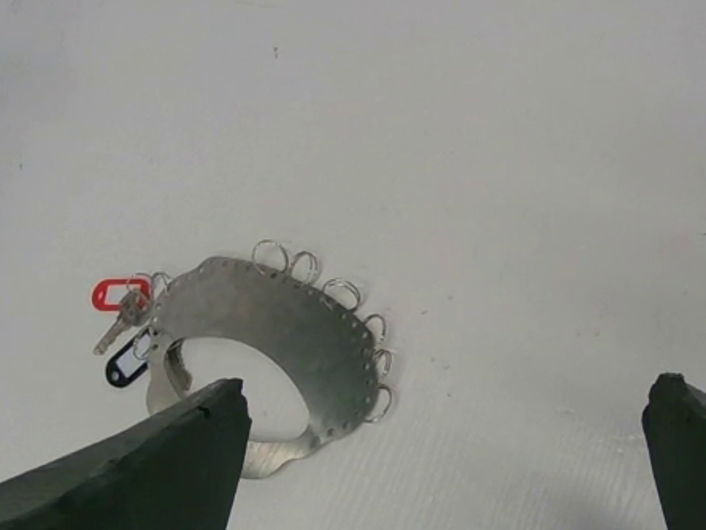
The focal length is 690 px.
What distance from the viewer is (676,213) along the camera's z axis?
1.128ft

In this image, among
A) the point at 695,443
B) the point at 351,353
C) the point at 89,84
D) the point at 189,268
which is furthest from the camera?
the point at 89,84

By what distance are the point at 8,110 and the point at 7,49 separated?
0.235 ft

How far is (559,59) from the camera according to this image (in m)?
0.412

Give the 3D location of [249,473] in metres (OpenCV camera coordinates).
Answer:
(-0.058, 0.121, 0.401)

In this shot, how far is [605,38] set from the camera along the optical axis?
0.403 metres

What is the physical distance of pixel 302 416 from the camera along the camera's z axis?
0.400m

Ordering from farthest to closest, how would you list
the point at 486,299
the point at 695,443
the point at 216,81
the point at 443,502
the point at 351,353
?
the point at 216,81
the point at 351,353
the point at 486,299
the point at 443,502
the point at 695,443

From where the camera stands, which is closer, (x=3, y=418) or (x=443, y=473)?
(x=443, y=473)

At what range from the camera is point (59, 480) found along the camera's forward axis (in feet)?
0.310

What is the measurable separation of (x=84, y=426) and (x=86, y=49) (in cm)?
32.6

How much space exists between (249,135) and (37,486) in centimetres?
42.6

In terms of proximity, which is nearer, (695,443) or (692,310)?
(695,443)

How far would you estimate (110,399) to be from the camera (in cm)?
47.0

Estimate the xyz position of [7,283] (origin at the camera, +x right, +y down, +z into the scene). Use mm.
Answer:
(-258, 15, 558)

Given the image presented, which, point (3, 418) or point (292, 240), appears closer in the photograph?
point (292, 240)

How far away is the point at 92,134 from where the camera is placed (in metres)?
0.577

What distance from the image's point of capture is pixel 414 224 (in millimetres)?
414

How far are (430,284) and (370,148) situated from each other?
108 mm

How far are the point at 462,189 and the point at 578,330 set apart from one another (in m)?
0.113

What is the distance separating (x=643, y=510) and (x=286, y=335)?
227mm

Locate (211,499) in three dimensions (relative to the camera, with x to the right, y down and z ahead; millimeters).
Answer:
(-25, 43, 128)

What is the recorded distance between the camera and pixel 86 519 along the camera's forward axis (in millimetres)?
87
